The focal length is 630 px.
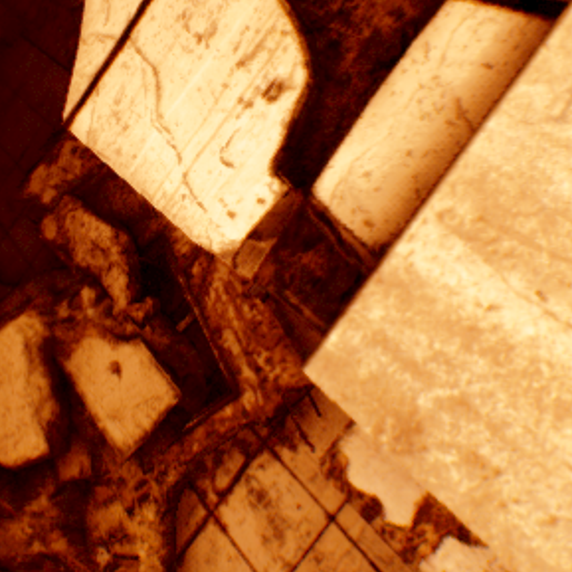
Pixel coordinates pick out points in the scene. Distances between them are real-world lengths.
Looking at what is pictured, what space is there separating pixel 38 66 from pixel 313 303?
653 centimetres

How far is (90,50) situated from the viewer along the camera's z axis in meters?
1.28

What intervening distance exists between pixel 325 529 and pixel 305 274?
10.5ft

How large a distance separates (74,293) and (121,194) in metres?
0.85

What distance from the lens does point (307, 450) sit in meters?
4.08

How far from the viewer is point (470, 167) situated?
751 millimetres

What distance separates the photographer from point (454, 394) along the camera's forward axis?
0.71 m

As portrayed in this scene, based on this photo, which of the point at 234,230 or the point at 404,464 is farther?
the point at 234,230

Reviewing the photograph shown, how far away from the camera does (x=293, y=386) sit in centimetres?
406

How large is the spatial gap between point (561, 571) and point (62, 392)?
4.27 m

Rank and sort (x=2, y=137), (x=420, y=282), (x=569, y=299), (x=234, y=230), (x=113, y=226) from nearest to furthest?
(x=569, y=299) → (x=420, y=282) → (x=234, y=230) → (x=113, y=226) → (x=2, y=137)

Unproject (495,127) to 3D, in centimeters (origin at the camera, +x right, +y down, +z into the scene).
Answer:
(23, -18, 75)

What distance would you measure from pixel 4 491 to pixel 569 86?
183 inches

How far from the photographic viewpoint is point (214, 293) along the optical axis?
442 cm

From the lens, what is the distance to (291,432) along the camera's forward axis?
4.15 m

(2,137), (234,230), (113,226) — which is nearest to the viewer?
(234,230)

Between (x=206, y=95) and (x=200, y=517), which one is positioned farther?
(x=200, y=517)

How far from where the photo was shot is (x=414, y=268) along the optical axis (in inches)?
29.7

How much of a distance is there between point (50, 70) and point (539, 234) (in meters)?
6.62

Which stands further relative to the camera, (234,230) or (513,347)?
(234,230)

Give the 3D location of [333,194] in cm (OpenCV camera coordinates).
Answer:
(7, -14, 96)

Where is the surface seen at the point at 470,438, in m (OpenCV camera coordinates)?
(0.16, 0.14, 0.70)

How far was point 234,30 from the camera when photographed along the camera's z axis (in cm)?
110
